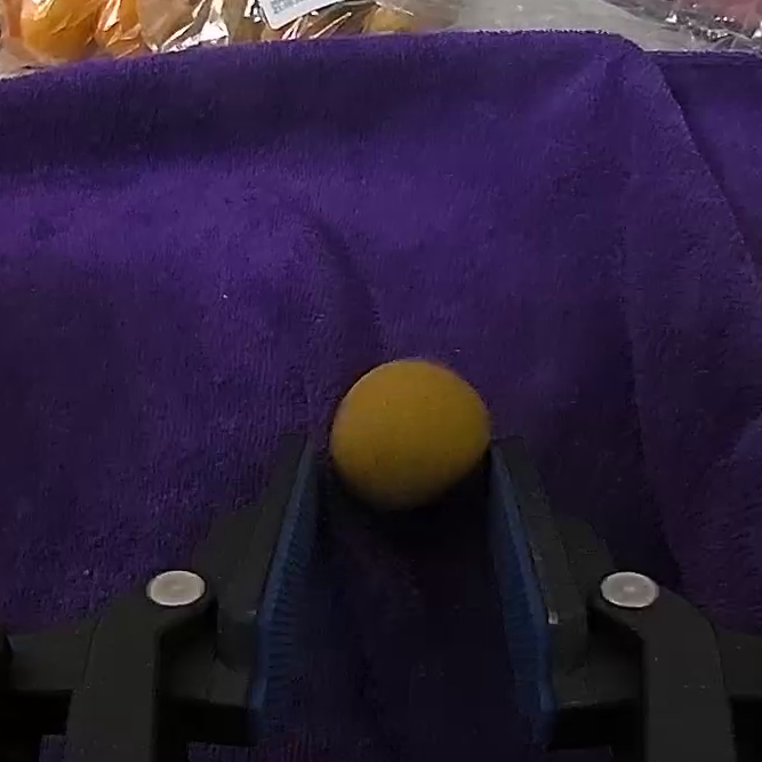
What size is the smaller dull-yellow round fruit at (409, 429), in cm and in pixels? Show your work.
Real size ≈ 2.6 cm
Edge pixels: (349, 490), (461, 378)
Apparent size = sqrt((461 - 349)^2 + (490 - 378)^2) = 158 px
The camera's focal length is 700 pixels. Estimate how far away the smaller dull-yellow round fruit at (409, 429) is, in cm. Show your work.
Distance from the camera = focal length * real size / apparent size = 700 * 2.6 / 158 = 11.5 cm
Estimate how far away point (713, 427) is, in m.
0.108
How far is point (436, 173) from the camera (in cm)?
17.8
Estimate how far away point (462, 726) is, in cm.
9.7
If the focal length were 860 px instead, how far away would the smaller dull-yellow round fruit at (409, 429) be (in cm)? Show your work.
Distance from the camera = focal length * real size / apparent size = 860 * 2.6 / 158 = 14.2 cm
